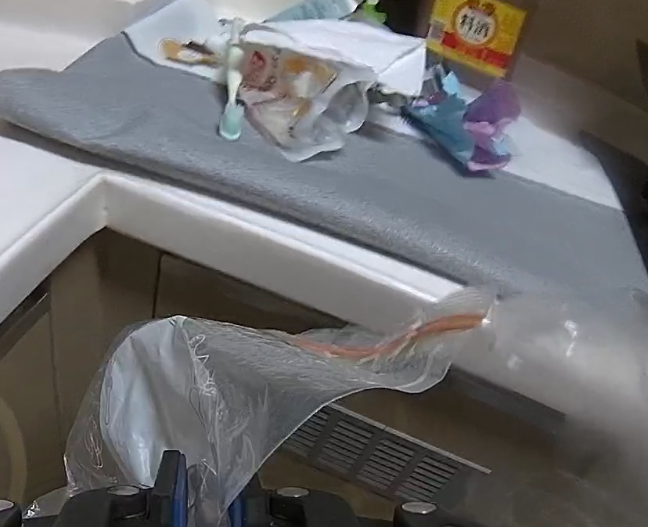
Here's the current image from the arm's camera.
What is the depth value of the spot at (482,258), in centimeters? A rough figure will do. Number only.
35

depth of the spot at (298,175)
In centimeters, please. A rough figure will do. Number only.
37

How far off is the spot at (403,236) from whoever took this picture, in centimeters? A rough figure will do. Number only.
35

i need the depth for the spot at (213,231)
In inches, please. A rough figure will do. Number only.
14

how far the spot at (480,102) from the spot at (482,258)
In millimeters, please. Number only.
180

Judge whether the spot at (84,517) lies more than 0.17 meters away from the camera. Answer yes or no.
no

